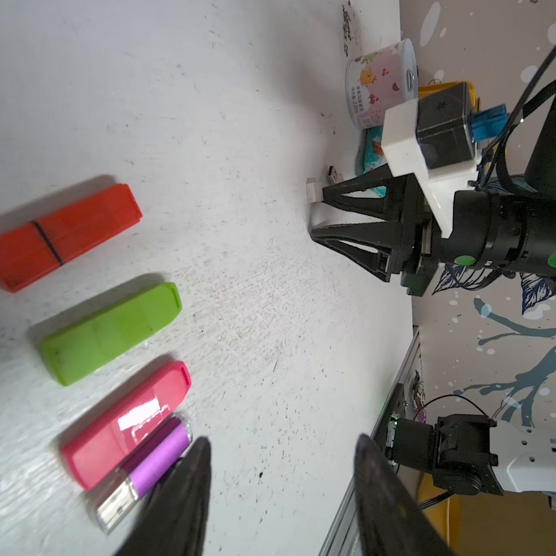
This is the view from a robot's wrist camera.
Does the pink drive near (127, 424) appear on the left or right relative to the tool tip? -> Left
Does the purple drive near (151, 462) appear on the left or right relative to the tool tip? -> Left
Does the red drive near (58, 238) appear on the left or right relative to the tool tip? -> Left
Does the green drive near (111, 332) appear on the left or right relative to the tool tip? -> Left
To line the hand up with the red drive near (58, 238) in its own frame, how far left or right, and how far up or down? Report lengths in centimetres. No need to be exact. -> Left: 8 centimetres and up: 5 centimetres
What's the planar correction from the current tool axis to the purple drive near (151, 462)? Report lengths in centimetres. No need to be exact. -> Left: 6 centimetres and down: 5 centimetres
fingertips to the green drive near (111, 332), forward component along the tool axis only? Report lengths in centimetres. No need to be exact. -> 4 centimetres
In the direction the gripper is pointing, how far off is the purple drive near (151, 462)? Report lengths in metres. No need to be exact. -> 0.03 metres
